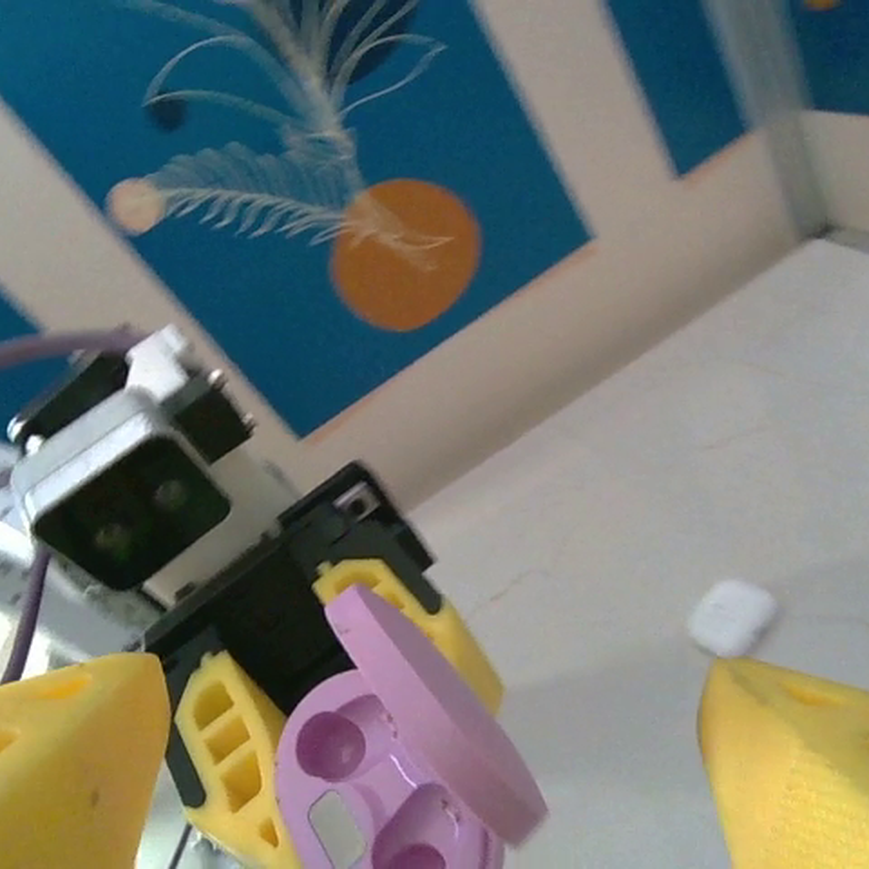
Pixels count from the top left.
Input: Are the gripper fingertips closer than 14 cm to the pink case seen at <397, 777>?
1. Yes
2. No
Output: 1
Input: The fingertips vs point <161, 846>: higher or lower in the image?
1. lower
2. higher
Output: 2
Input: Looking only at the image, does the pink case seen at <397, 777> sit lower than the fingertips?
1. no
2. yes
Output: 2
